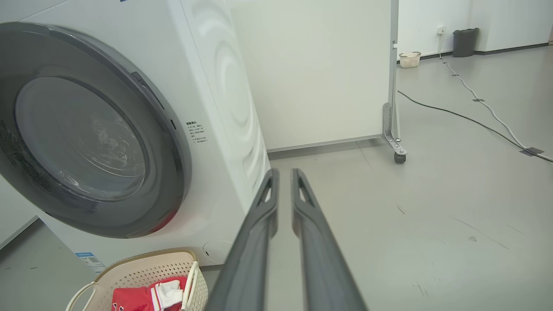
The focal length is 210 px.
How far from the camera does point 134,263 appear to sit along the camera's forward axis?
0.540m

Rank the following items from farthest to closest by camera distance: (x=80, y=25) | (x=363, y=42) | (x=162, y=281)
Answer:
1. (x=363, y=42)
2. (x=162, y=281)
3. (x=80, y=25)

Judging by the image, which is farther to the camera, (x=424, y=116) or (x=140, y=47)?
(x=424, y=116)

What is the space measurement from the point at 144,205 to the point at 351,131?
0.901 m

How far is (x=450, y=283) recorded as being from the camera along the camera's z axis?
0.442m

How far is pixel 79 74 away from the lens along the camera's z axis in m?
0.348

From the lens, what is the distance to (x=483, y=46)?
5.972 ft

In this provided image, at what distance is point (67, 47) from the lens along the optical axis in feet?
1.036

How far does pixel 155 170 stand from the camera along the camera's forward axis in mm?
436

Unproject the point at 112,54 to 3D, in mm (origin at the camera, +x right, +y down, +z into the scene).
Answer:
(-257, -187, 325)

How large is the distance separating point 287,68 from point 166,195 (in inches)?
28.94

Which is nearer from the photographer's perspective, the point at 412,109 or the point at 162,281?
the point at 162,281

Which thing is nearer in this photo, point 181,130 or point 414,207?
point 181,130

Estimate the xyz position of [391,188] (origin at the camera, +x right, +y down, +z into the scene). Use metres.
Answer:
(0.403, 0.053, 0.732)

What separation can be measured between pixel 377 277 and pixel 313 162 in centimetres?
61.1

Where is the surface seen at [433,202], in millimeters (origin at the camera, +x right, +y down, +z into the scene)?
(484, 90, 635)

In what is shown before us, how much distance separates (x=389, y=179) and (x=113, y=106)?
2.725 ft

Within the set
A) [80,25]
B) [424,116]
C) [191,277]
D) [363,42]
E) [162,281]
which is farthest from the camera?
[424,116]

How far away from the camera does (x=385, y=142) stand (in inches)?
40.09

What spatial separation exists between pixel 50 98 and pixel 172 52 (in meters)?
0.299

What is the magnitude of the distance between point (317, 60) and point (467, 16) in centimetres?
204.9

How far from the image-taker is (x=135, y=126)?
0.389 meters

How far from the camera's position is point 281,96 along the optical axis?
0.965m
